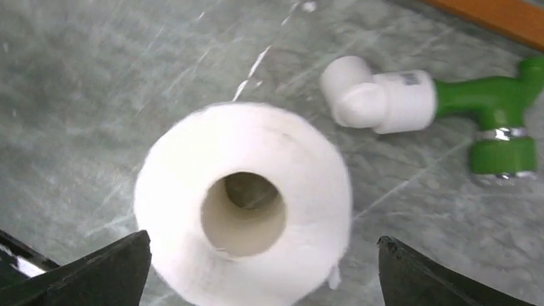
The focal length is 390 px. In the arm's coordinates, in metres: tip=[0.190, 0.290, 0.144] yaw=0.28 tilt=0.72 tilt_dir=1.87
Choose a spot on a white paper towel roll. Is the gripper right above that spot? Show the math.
White paper towel roll: at (244, 259)
Where the gripper would land: (272, 190)
Gap right in the image ~ -0.011 m
Gap up in the image ~ -0.019 m
Image right, in the arm's axes = (cos(yaw), sin(yaw)) = (cos(0.28), sin(0.28)) = (0.961, 0.276)
Image up, in the arm's axes = (-sin(yaw), cos(yaw)) = (-0.276, 0.961)
Move = gap right * image right + gap up * image up = -0.011 * (0.961, 0.276) + (-0.019) * (-0.276, 0.961) = (-0.005, -0.021) m
New position = tip + move = (0.190, 0.290) + (-0.005, -0.021) = (0.185, 0.269) m
Distance to move = sqrt((-0.005)**2 + (-0.021)**2) = 0.022 m
Lined up (within 0.02 m)? 0.022 >= 0.02, so no
